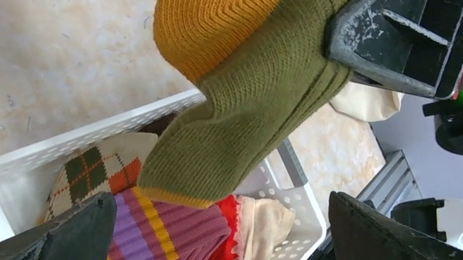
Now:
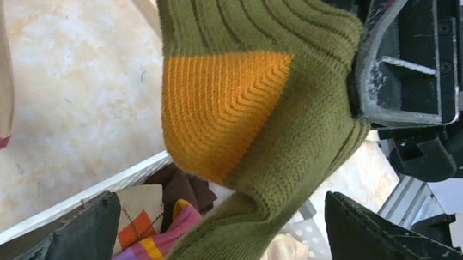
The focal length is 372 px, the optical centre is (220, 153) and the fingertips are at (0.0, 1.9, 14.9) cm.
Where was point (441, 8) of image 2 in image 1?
out of view
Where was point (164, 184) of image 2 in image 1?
[159, 133]
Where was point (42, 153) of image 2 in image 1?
[35, 87]
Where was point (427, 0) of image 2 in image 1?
out of view
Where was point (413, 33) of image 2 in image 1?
out of view
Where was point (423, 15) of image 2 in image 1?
out of view
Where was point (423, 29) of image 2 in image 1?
out of view
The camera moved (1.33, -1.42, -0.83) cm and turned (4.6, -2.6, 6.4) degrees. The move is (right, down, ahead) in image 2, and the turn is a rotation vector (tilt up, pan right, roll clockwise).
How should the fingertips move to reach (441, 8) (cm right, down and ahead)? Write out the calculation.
Same point in image 1: out of view, so can't triangulate
Depth by eye ≈ 18.1 cm
Right of the camera ≈ 10.9 cm
Down from the camera ≈ -7.2 cm
Offset = (right, down, depth) - fingertips = (10.9, -7.2, 18.1) - (0.0, 1.9, 14.9) = (10.9, -9.1, 3.2) cm
Between the fingers? no
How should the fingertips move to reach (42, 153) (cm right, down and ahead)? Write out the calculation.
Same point in image 1: (35, 87)
Lens distortion: small
Without the rotation = (35, 87) rotated by (-4.6, 2.6, -6.4) degrees = (53, 138)
Shift in y = 138 - 153 = -15 px
Pixels from centre = 138 - 153 = -15 px
Depth = (focal length · move down - pixels from centre · move ahead) / shift = (372 · (-1.42) - (-15) · (-0.83)) / (-15) = (-528.24 - 12.45) / (-15) = -540.69 / (-15) = 36.0 cm
Right of the camera ≈ -17.4 cm
Down from the camera ≈ -0.1 cm
Offset = (right, down, depth) - fingertips = (-17.4, -0.1, 36.0) - (0.0, 1.9, 14.9) = (-17.4, -2.0, 21.1) cm
Between the fingers? no
